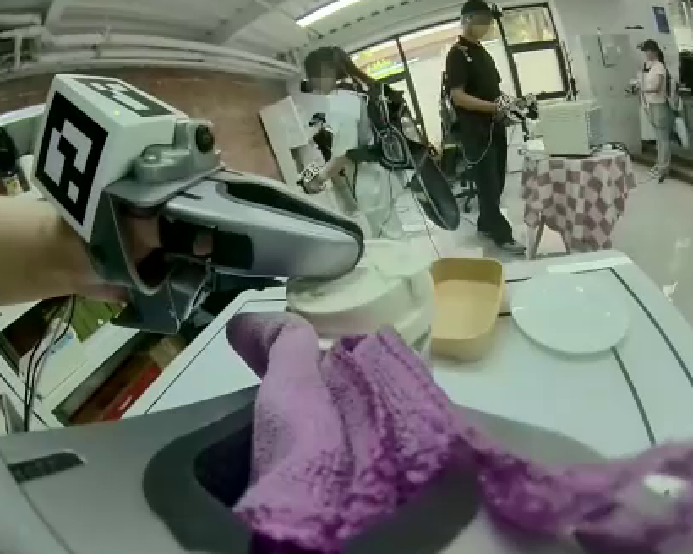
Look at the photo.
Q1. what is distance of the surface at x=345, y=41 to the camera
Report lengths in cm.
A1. 342.1 cm

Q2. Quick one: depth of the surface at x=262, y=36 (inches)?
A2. 107.6 in

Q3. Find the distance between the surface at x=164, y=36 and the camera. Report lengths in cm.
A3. 174.3 cm

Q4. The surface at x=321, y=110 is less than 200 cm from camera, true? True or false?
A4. False

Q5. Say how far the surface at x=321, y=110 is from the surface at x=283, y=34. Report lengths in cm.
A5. 154.2 cm

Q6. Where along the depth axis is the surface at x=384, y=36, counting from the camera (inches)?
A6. 132.7 in

